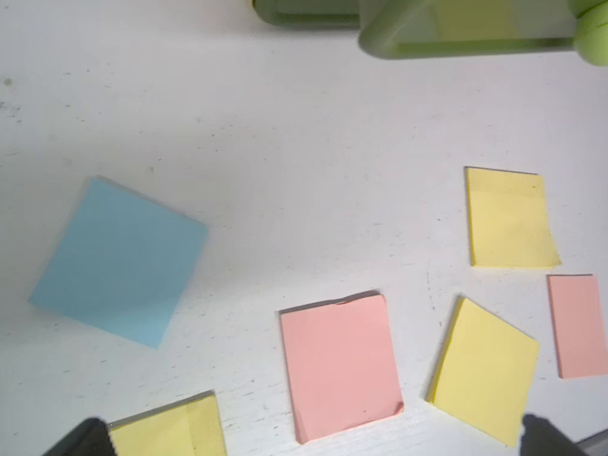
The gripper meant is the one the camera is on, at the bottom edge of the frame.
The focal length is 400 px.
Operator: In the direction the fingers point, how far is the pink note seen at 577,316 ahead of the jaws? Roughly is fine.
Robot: I'd say 0.21m.
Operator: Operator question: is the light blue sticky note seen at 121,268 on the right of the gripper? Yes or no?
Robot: No.
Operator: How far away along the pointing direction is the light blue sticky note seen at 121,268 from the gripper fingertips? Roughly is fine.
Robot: Approx. 0.15m.
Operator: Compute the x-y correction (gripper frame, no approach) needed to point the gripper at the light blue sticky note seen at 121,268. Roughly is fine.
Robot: You'd move 0.13m left and 0.06m down.
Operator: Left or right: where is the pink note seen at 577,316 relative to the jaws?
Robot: Easy: right.
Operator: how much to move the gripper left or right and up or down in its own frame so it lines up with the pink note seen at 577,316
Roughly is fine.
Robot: The gripper should go 0.21m right and 0.14m down.
